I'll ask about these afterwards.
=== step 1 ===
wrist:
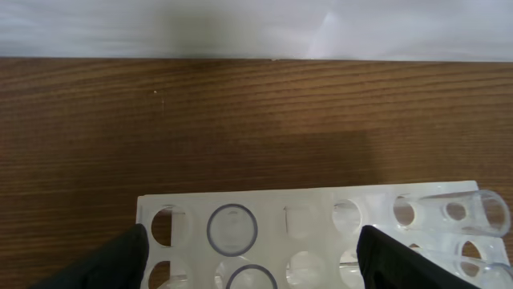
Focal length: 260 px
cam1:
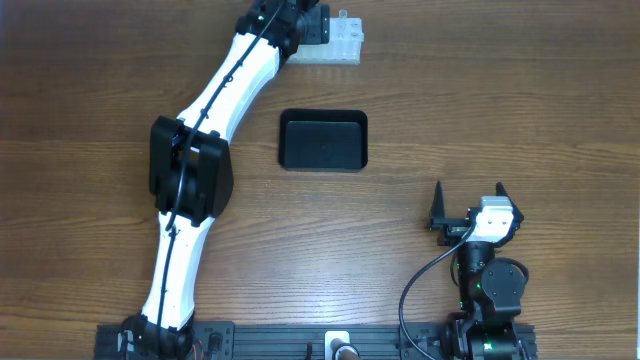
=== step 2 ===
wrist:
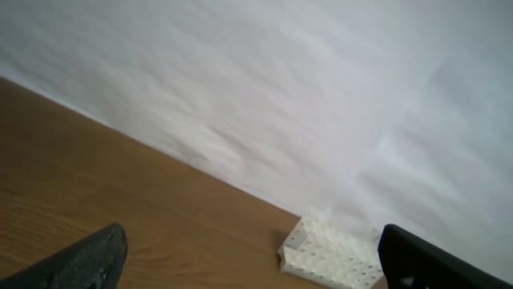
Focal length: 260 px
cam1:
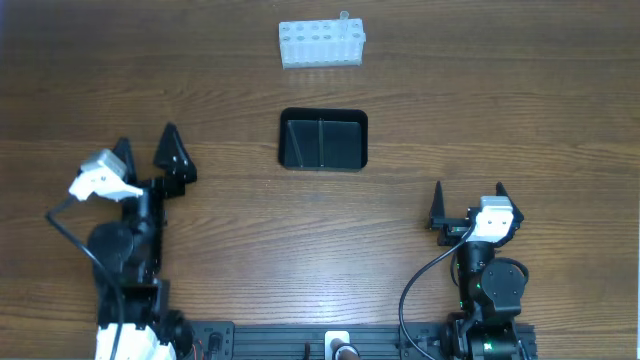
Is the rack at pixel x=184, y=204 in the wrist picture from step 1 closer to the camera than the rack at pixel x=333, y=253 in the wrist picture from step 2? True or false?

True.

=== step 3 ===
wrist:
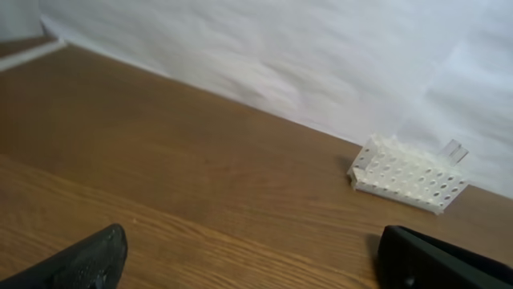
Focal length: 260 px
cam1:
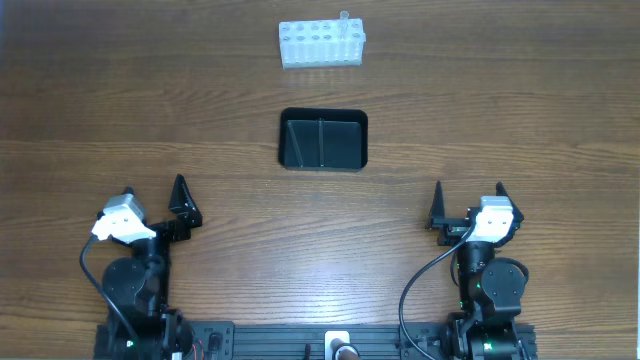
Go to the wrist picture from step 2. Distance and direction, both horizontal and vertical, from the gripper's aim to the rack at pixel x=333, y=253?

125 mm right, then 291 mm down.

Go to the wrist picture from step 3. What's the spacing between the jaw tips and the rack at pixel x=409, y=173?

Approx. 443 mm.

